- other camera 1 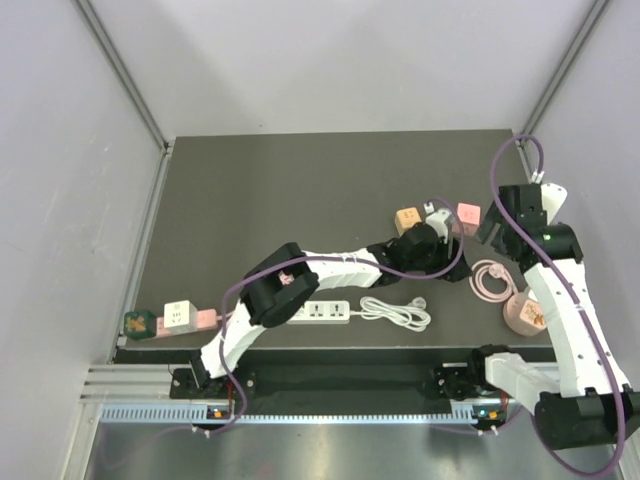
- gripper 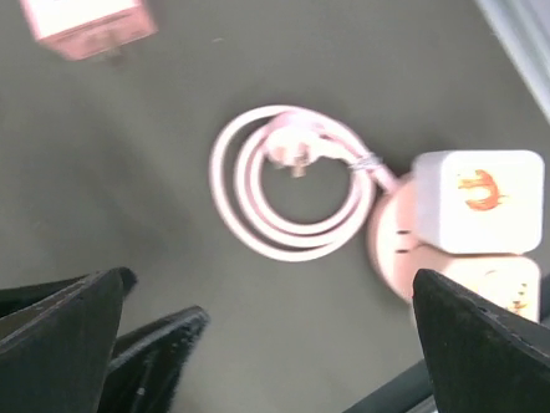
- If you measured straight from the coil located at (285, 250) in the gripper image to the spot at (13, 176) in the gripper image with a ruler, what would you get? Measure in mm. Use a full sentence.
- distance from the coil located at (285, 250) in the gripper image to the spot at (13, 176) in the gripper image is roughly 198 millimeters
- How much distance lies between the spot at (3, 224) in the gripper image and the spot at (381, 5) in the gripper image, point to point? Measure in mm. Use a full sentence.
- The distance from the spot at (3, 224) in the gripper image to the spot at (381, 5) in the gripper image is 308 millimeters.
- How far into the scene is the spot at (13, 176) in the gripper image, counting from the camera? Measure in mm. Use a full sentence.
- The distance between the lens and the spot at (13, 176) in the gripper image is 339 millimeters.
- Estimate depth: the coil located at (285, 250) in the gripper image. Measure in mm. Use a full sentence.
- The coil located at (285, 250) in the gripper image has a depth from the camera of 351 millimeters.
